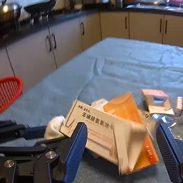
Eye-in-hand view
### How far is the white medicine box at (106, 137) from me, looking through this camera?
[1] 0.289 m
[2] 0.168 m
[2]

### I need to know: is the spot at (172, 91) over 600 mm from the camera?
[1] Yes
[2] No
[2]

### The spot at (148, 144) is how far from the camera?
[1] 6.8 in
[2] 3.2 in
[1]

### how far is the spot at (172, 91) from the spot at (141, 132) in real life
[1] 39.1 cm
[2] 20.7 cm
[2]

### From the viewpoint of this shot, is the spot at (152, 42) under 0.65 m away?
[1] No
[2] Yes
[1]

